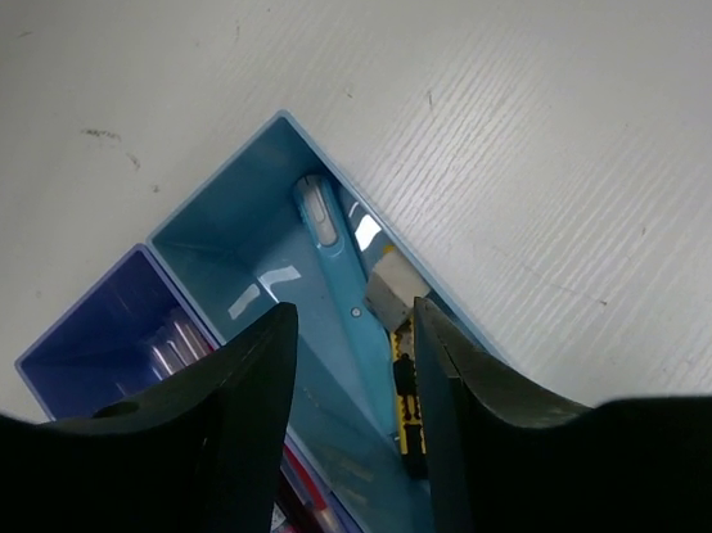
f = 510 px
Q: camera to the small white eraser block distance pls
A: 180 mm
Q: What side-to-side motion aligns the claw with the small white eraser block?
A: Right: 13 mm
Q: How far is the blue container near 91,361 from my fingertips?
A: 149 mm
